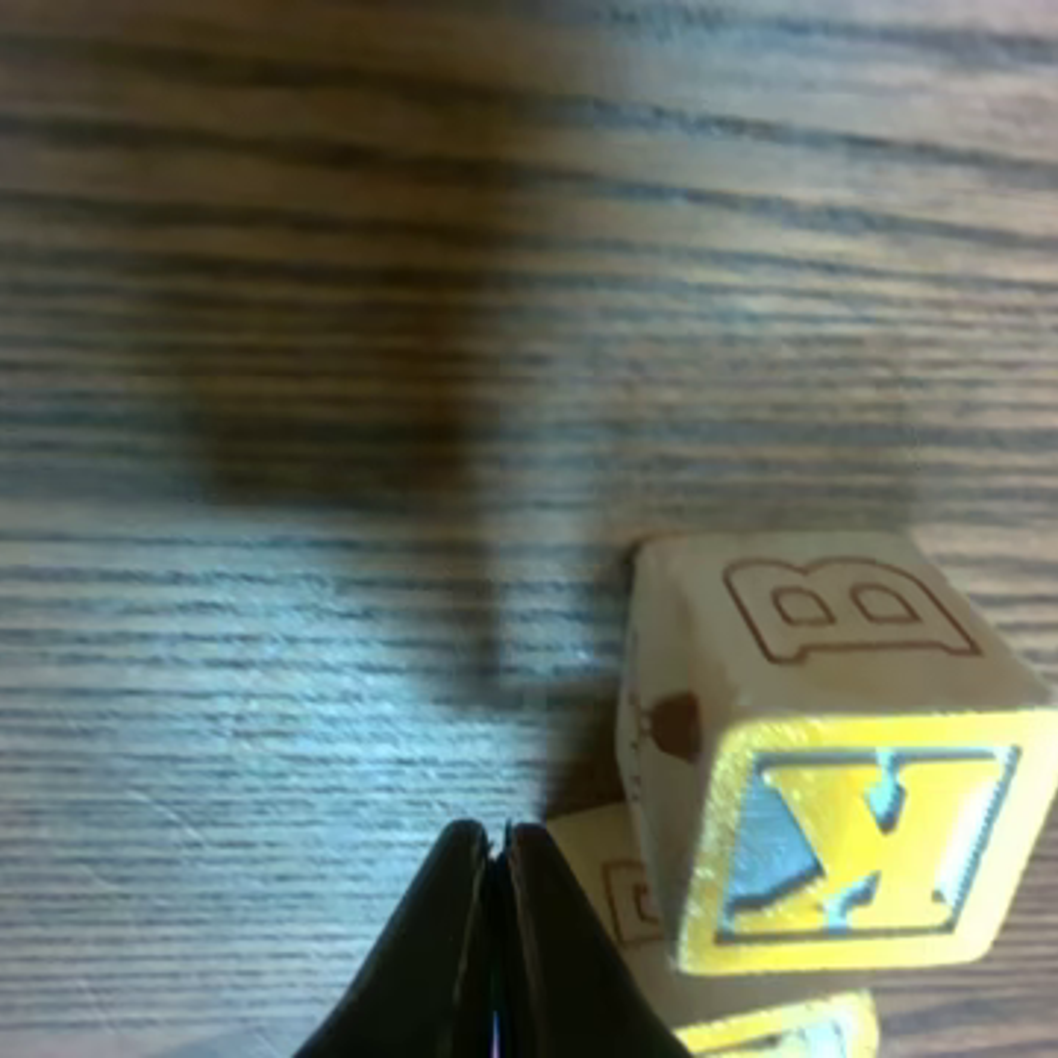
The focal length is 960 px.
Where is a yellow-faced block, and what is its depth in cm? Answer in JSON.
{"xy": [847, 739], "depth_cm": 7.7}
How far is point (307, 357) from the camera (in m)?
0.088
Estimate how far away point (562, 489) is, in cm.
9.6
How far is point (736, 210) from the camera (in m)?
0.084
